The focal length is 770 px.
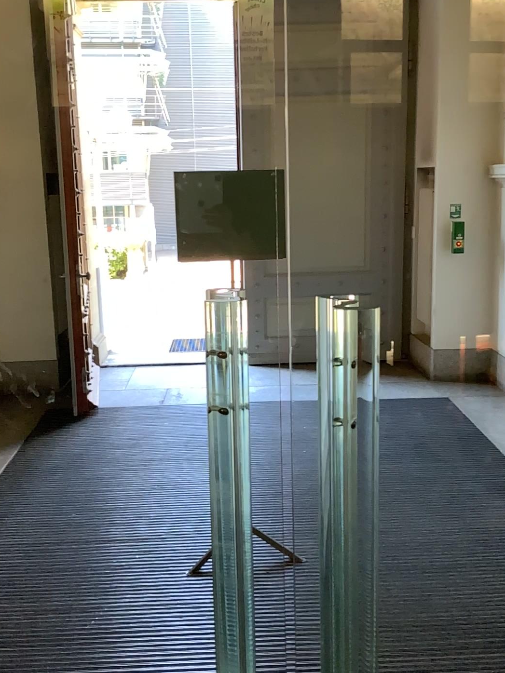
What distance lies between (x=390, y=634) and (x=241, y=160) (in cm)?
213

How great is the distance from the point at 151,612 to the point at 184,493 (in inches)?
49.4

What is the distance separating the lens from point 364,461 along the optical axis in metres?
1.40

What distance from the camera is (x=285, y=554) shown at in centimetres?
359

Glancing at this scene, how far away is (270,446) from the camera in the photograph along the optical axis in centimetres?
501

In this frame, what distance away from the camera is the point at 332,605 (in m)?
3.21

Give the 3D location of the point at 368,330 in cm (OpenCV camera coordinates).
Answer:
(22, -1, 145)

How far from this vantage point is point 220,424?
1634mm

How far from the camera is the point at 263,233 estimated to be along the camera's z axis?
346cm

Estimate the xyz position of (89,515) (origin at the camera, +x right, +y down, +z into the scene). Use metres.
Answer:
(-0.87, 0.95, 4.13)

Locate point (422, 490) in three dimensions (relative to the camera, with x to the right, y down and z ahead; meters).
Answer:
(0.95, 0.86, 4.33)

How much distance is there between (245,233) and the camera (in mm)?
3466

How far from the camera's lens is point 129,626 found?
3.11 m

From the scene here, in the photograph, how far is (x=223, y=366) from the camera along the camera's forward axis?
1592 millimetres
